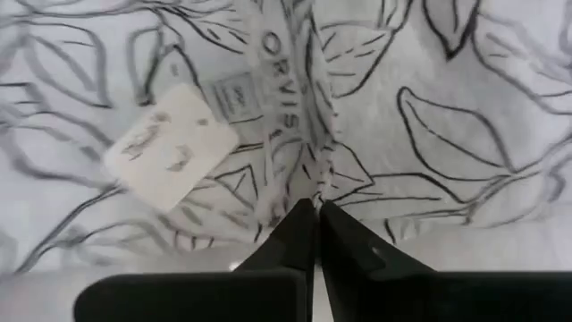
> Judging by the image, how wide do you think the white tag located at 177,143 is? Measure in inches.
Close to 2 inches.
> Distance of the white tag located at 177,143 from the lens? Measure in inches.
About 5 inches from the camera.
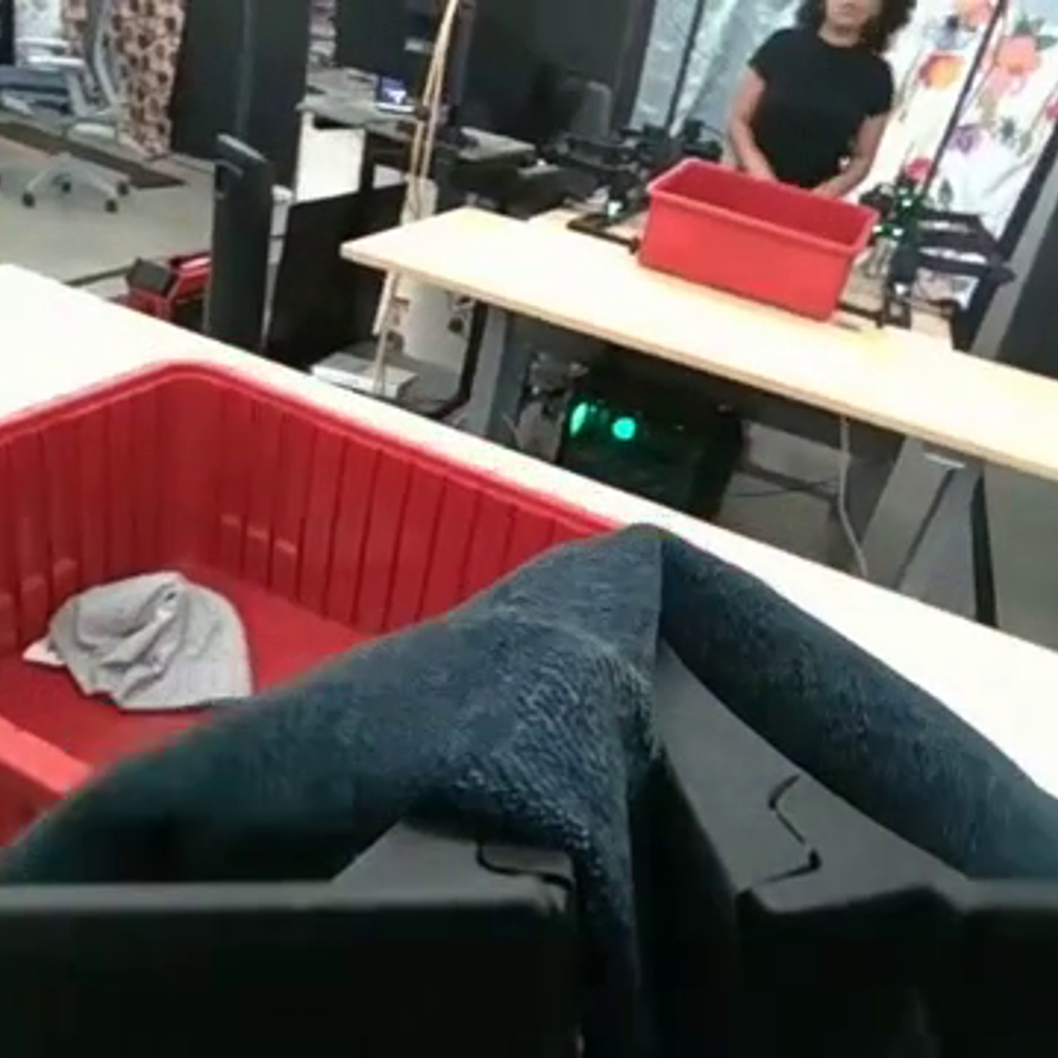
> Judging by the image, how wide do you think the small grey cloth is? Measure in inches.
Close to 6 inches.
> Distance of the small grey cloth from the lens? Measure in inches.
About 30 inches from the camera.
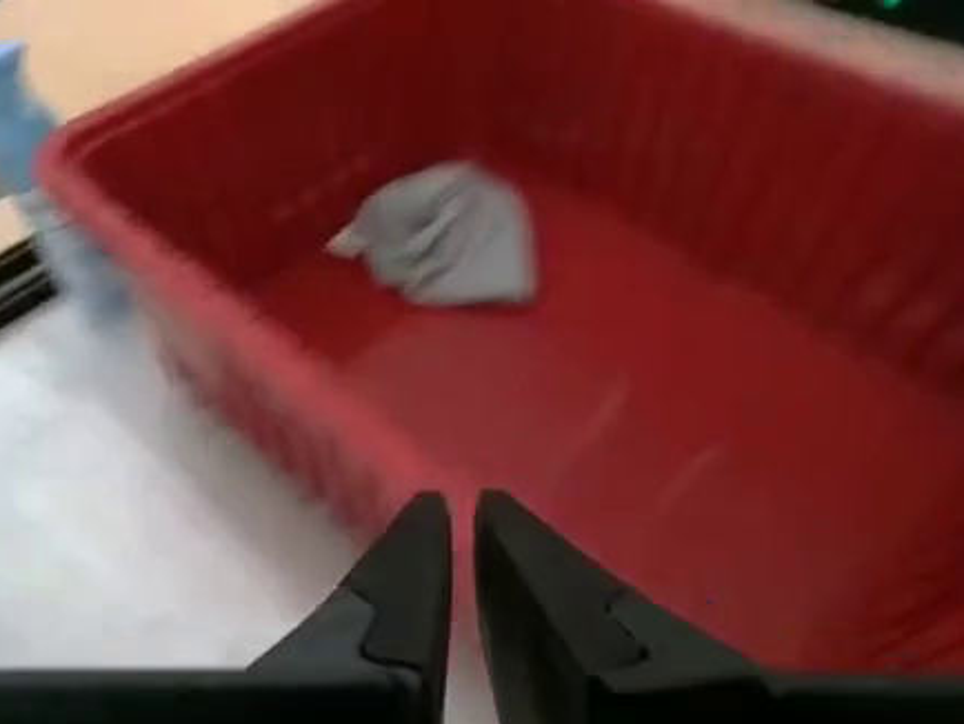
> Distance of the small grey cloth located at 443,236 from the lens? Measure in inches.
About 25 inches from the camera.
